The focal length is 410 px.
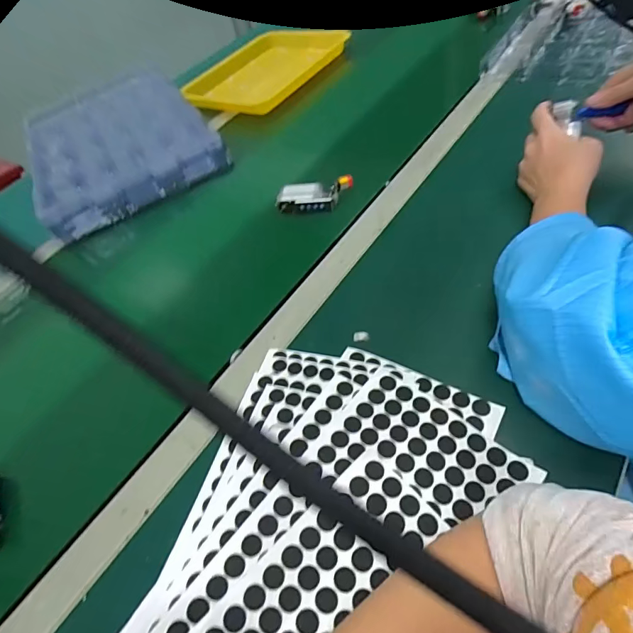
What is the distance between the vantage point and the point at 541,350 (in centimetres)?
29.1

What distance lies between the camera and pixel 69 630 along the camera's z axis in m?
0.319

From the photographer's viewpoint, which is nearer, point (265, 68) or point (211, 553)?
point (211, 553)

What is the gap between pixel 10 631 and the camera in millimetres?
318

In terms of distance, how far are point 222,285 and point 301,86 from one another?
462mm

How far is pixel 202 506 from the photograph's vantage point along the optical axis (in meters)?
0.338

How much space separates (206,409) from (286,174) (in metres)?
0.626

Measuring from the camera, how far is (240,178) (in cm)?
83.3

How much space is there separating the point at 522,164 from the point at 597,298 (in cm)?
28.7

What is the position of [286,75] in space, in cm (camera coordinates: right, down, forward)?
(-6.9, -54.8, 94.3)

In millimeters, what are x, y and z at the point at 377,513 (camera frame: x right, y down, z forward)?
(44, 142, 300)

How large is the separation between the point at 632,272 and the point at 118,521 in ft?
1.395

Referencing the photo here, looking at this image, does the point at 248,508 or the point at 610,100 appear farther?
the point at 610,100

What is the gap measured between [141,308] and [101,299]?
10.2 centimetres

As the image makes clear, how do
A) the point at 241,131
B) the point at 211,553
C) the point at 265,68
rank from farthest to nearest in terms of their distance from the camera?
the point at 265,68, the point at 241,131, the point at 211,553

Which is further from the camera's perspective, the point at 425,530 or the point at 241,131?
the point at 241,131

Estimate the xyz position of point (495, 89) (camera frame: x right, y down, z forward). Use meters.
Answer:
(0.287, -0.365, 0.666)

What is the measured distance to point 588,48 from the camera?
0.674 meters

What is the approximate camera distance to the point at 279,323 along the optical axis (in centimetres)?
45.9

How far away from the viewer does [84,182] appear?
0.704 meters

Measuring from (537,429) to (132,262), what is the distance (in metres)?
0.722

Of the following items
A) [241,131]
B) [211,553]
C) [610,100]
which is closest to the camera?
[211,553]

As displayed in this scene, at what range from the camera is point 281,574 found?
281 mm
